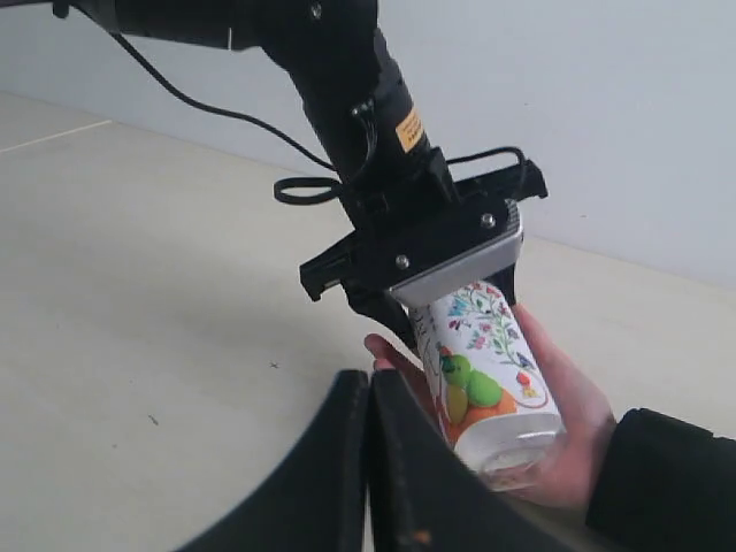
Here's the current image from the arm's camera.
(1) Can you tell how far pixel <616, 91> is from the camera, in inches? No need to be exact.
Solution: 24 in
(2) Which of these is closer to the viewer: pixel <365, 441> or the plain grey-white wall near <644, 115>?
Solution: Pixel <365, 441>
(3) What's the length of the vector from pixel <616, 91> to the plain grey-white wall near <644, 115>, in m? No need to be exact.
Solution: 0.04 m
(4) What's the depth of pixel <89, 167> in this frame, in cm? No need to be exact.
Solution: 86 cm
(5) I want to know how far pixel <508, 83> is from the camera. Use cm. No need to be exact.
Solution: 67 cm
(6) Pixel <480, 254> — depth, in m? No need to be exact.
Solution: 0.28 m
